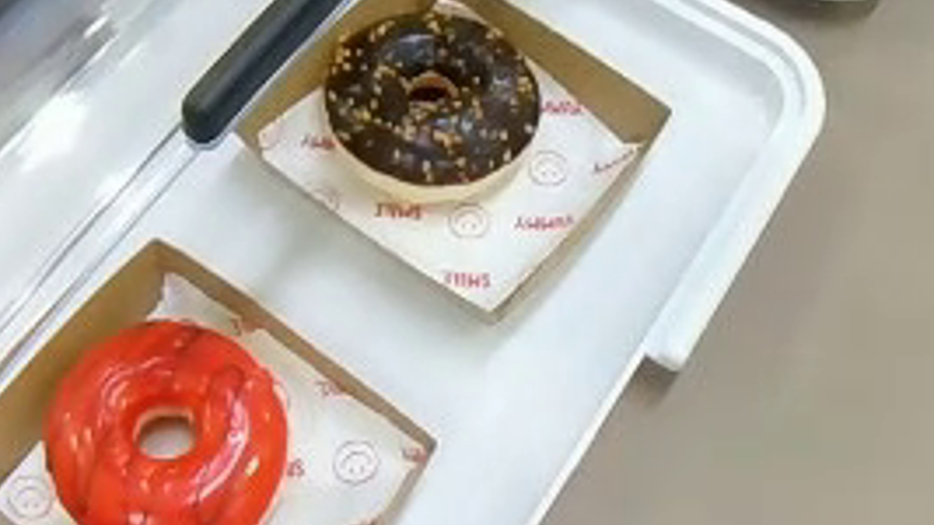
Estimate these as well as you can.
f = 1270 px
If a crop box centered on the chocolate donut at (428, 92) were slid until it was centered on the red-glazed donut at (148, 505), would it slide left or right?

Left

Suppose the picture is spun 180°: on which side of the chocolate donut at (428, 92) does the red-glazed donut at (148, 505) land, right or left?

Right

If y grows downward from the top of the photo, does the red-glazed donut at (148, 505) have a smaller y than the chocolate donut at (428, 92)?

No

